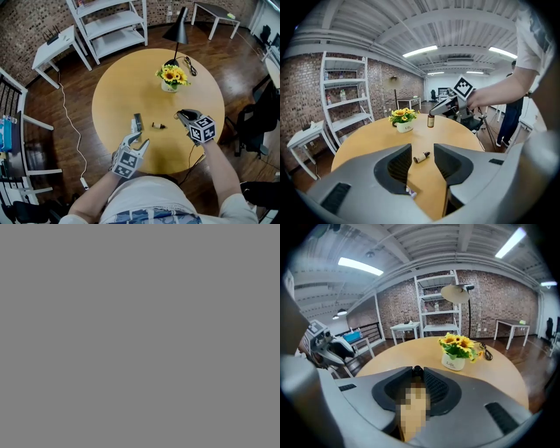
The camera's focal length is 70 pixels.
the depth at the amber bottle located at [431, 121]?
Approx. 0.27 metres
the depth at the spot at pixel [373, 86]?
Approx. 1.93 metres
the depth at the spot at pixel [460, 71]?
Approx. 4.27 metres
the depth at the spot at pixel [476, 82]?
Approx. 4.11 metres
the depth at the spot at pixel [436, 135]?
Approx. 0.44 metres
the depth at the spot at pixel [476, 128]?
Approx. 0.99 metres
